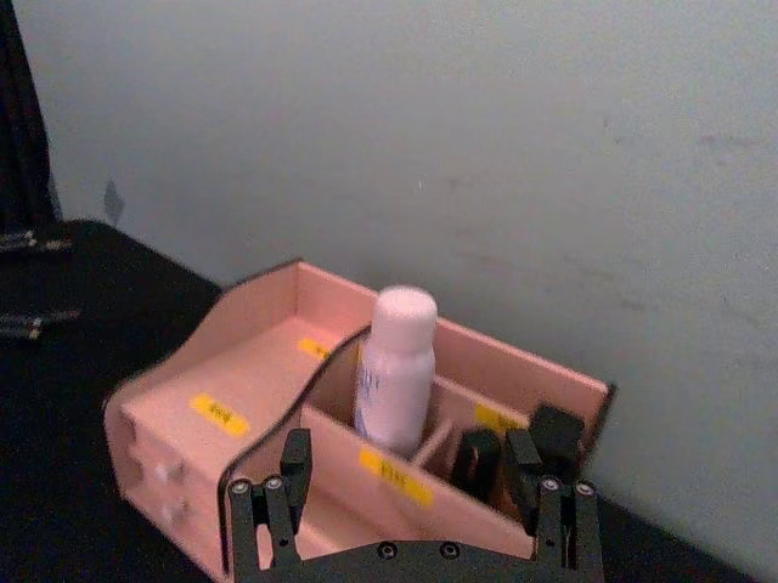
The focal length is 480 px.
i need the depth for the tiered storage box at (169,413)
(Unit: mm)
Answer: The camera is 318 millimeters from the tiered storage box at (169,413).
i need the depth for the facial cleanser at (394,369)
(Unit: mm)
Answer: The camera is 266 millimeters from the facial cleanser at (394,369).
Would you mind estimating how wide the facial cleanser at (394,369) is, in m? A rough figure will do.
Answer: I'd estimate 0.04 meters.
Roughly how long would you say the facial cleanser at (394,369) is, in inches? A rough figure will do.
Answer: About 4 inches.
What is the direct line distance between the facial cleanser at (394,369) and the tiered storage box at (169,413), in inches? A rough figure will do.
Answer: They're about 6 inches apart.
